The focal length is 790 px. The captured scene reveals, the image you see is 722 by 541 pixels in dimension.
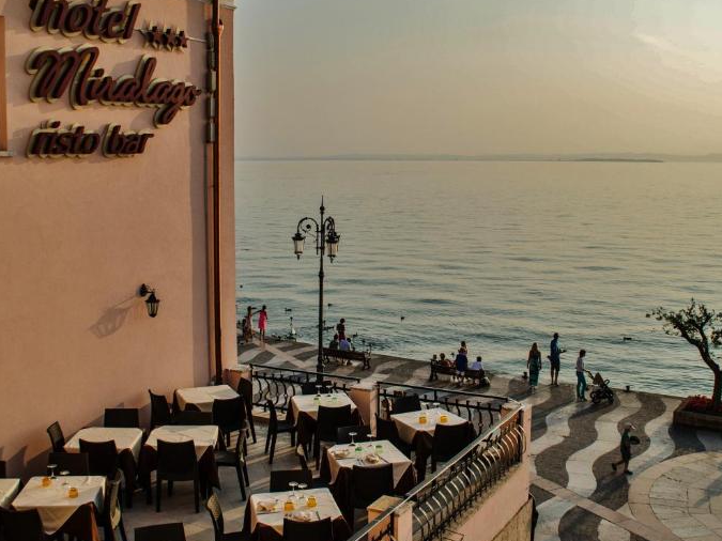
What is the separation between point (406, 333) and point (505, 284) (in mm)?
21984

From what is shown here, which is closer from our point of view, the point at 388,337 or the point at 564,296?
the point at 388,337

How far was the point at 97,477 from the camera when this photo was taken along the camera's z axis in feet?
33.5

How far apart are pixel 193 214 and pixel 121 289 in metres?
2.11

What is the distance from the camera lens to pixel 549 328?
5598 centimetres

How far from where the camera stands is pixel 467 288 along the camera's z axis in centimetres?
7105

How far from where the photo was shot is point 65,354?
1227 cm

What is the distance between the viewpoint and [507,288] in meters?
72.3

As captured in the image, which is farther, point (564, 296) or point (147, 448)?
point (564, 296)

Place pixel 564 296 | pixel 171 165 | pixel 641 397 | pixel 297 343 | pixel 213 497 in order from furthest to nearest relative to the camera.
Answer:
pixel 564 296 → pixel 297 343 → pixel 641 397 → pixel 171 165 → pixel 213 497

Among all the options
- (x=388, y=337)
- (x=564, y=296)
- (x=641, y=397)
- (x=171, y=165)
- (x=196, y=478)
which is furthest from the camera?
(x=564, y=296)

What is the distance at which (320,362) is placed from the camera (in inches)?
859

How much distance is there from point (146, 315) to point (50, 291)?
2126mm

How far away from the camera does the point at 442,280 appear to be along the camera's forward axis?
75.4 m

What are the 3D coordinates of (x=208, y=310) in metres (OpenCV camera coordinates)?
(-2.90, 0.76, 15.13)

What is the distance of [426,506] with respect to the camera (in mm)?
9901

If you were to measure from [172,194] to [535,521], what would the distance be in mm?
8519

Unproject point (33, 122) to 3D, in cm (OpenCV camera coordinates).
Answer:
(-472, -214, 1148)

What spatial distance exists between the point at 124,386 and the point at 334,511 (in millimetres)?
5326

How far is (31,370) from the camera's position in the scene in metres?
11.7

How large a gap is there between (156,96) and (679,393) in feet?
113

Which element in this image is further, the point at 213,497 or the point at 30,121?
the point at 30,121

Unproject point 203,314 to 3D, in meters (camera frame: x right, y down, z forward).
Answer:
(-2.97, 0.84, 15.06)
